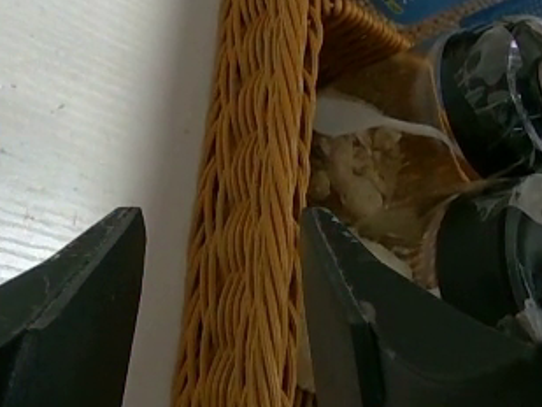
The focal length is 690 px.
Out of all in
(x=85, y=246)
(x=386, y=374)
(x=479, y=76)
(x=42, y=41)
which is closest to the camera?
(x=386, y=374)

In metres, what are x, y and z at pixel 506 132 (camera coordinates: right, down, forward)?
(0.075, -0.023, 0.219)

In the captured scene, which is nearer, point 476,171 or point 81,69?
point 476,171

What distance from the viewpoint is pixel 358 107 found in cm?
27.3

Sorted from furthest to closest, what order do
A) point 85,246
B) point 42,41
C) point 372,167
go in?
point 372,167
point 42,41
point 85,246

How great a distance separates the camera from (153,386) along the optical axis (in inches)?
9.58

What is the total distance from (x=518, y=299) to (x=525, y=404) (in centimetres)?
15.6

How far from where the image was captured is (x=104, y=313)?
0.118 metres

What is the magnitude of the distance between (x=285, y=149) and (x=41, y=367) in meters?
0.151

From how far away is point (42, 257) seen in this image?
0.226 m

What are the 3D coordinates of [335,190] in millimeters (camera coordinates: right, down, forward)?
(25, -6, 272)

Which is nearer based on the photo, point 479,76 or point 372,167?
point 479,76

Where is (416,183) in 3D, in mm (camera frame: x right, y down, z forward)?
(52, -8, 249)

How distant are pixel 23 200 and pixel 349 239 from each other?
0.143 metres

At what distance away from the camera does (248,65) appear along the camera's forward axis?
26.2 centimetres

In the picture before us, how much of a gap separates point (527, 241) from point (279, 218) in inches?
2.86

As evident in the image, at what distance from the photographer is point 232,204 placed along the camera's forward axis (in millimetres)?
245

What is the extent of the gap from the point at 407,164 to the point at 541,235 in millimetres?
61

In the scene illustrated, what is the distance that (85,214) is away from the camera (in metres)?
0.240

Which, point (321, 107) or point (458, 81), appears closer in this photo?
point (458, 81)

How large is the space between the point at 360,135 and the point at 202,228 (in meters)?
0.071

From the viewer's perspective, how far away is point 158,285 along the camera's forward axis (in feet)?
0.832

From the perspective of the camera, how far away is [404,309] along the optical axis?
3.52 inches
